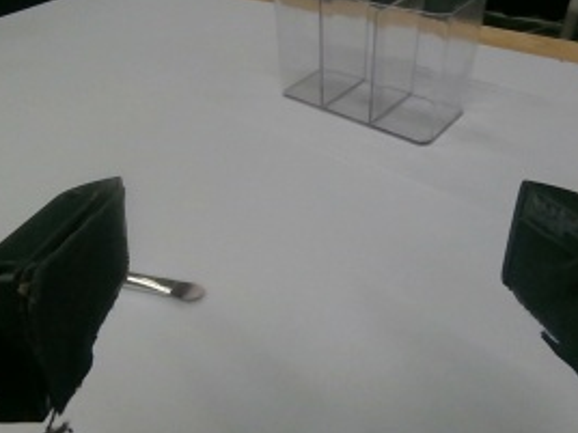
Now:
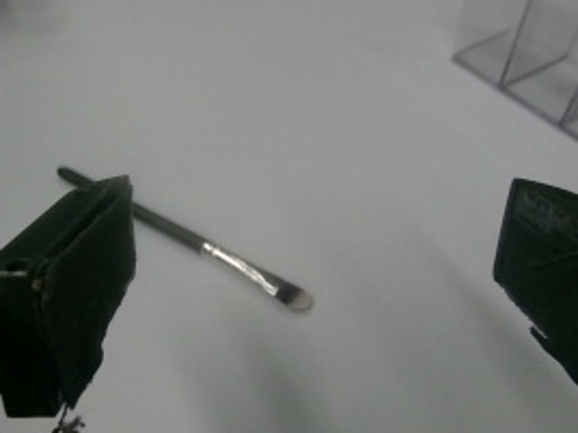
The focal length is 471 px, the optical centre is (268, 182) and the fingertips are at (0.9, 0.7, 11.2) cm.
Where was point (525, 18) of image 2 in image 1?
[322, 58]
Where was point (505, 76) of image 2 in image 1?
[323, 99]
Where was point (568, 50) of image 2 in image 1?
[364, 75]
